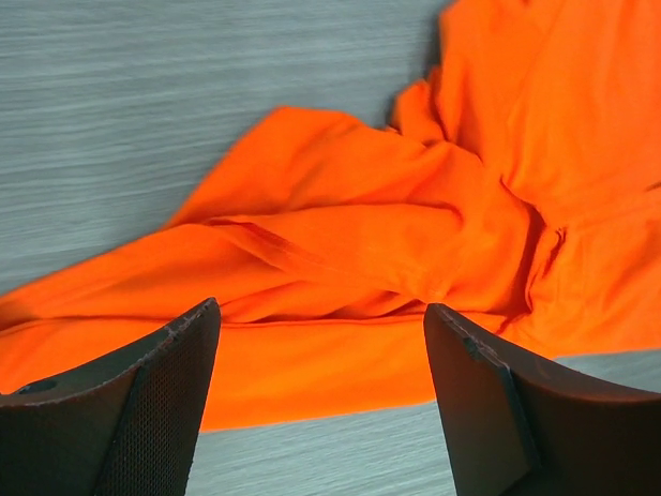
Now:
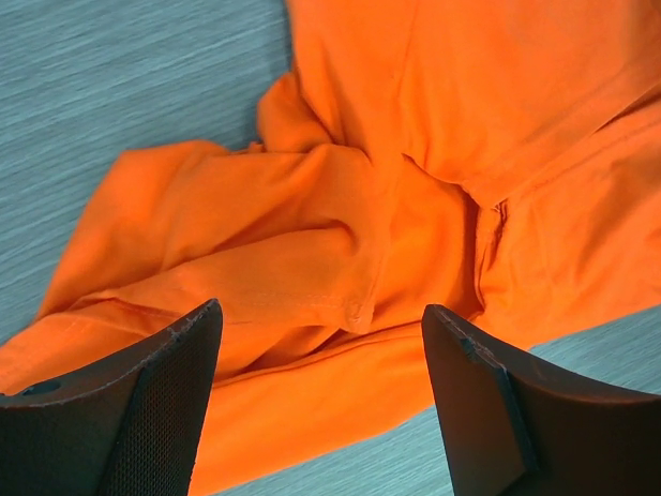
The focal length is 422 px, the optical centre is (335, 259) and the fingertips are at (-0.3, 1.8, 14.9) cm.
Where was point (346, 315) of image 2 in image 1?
[427, 287]
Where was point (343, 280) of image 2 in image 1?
[435, 255]
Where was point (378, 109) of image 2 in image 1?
[498, 126]
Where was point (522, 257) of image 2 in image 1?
[567, 277]
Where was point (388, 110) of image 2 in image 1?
[502, 129]
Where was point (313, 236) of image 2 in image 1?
[425, 212]
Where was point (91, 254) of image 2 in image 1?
[230, 183]
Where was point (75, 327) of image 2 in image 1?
[204, 240]
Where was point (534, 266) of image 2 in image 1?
[574, 287]
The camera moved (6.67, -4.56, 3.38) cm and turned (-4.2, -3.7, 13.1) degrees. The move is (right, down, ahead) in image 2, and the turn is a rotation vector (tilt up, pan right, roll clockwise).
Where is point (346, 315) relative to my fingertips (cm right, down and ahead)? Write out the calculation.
In image 1: (427, 287)
Lens distortion: small
With the camera's turn undone = (427, 287) rotated by (4.2, 3.7, -13.1) degrees = (456, 231)
Shift in x = 456 - 346 = 110 px
Pixels from centre = 456 - 335 = 121 px
Depth = (focal length * move right - pixels from centre * move ahead) / shift = (422 * 6.67 - 121 * 3.38) / 110 = (2814.74 - 408.98) / 110 = 2405.76 / 110 = 21.9 cm
Right of the camera = (x - centre x) * depth / focal length = (346 - 335) * 21.9 / 422 = 0.6 cm
Down from the camera = (y - centre y) * depth / focal length = (315 - 259) * 21.9 / 422 = 2.9 cm
From the fingertips = (right, down, depth) - fingertips = (0.6, 2.9, 21.9) - (-0.3, 1.8, 14.9) = (0.9, 1.1, 7.0) cm
Between the fingers? no
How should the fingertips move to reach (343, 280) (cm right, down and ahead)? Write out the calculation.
In image 1: (435, 255)
Lens distortion: small
With the camera's turn undone = (435, 255) rotated by (4.2, 3.7, -13.1) degrees = (457, 198)
Shift in x = 457 - 343 = 114 px
Pixels from centre = 457 - 335 = 122 px
Depth = (focal length * move right - pixels from centre * move ahead) / shift = (422 * 6.67 - 122 * 3.38) / 114 = (2814.74 - 412.36) / 114 = 2402.38 / 114 = 21.1 cm
Right of the camera = (x - centre x) * depth / focal length = (343 - 335) * 21.1 / 422 = 0.4 cm
Down from the camera = (y - centre y) * depth / focal length = (280 - 259) * 21.1 / 422 = 1.1 cm
From the fingertips = (right, down, depth) - fingertips = (0.4, 1.1, 21.1) - (-0.3, 1.8, 14.9) = (0.7, -0.7, 6.2) cm
Between the fingers? no
